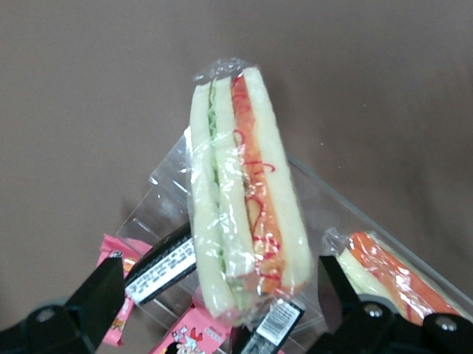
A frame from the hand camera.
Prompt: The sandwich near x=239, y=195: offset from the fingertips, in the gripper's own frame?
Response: 0.007 m to the right / 0.027 m up / 0.012 m forward

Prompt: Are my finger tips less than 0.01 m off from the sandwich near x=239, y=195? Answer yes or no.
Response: no

